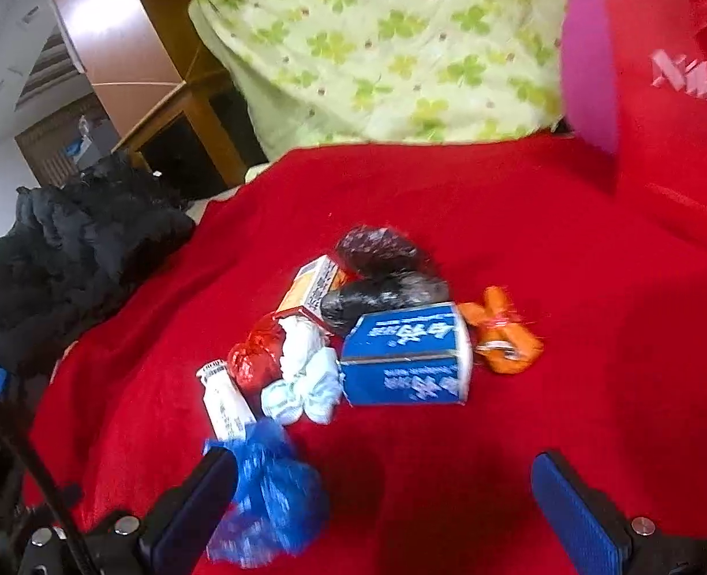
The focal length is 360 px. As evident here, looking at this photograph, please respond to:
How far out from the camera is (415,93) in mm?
800

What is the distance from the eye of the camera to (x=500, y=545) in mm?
154

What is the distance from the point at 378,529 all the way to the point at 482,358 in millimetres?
144

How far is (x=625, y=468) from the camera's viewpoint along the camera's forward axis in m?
0.149

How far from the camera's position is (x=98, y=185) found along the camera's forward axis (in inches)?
33.52

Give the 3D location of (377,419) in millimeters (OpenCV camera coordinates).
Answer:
(18, 103, 263)

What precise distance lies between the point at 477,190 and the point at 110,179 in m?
1.051

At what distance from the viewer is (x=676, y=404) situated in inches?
6.19

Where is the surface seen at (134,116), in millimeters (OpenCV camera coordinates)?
(-743, -609, 935)

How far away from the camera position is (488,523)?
0.167 metres

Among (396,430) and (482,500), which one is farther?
(396,430)

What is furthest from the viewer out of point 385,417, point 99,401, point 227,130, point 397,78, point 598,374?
point 227,130

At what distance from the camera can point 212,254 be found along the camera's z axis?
0.684 meters

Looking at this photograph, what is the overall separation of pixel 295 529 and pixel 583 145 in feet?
2.253

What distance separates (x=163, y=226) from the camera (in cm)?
72.1

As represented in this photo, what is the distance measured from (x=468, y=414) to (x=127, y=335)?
0.606m

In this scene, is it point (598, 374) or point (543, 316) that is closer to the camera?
point (598, 374)

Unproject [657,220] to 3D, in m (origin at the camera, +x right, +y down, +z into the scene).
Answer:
(0.330, -0.092, 0.282)

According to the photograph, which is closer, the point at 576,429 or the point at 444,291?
the point at 576,429

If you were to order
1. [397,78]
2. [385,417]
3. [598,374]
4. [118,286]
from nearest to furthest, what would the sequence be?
[598,374], [385,417], [118,286], [397,78]

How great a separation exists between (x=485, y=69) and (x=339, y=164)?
461 millimetres

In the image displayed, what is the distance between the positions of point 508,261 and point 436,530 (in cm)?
26.1

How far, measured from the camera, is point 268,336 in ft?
1.157
